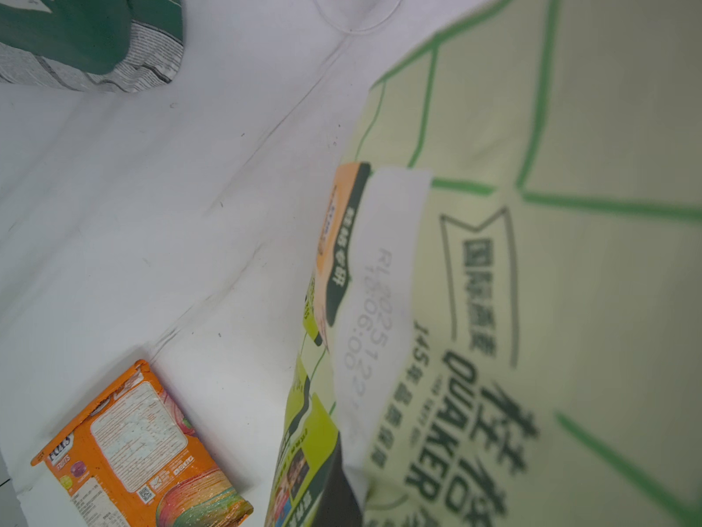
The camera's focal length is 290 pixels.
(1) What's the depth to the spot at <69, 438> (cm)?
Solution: 24.6 cm.
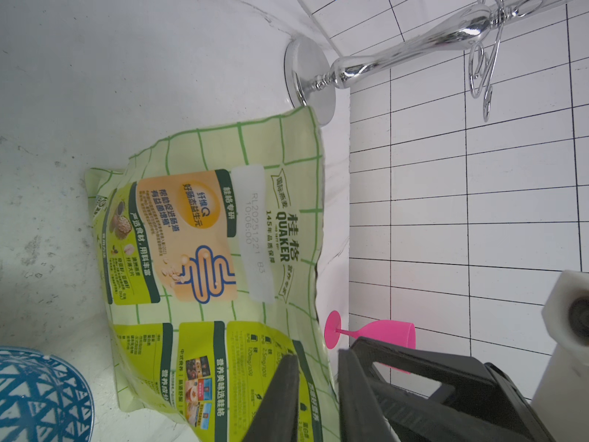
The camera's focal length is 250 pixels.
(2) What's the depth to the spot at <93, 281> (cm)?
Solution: 22.1 cm.
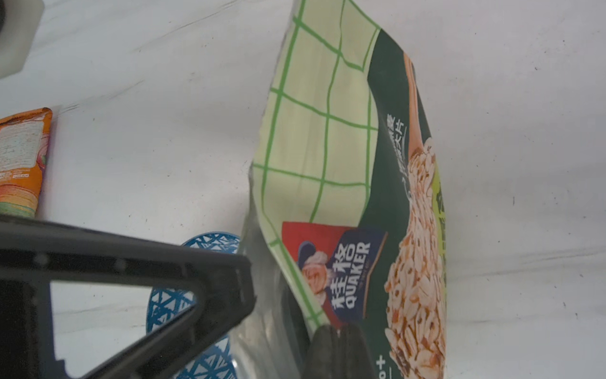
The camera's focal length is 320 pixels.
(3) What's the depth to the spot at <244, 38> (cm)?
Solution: 37.3 cm.
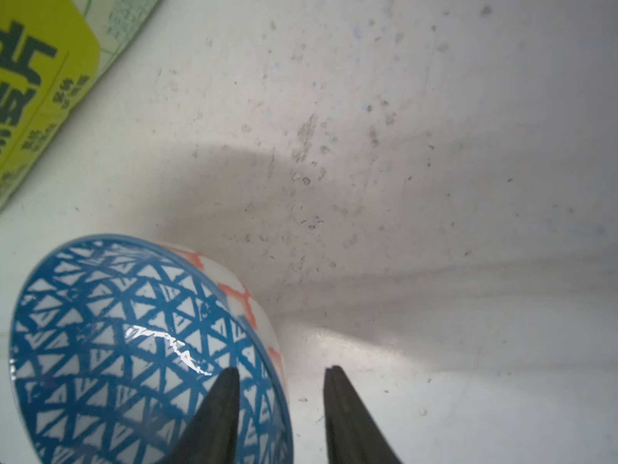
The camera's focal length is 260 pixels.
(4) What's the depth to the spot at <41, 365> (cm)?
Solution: 10.2 cm.
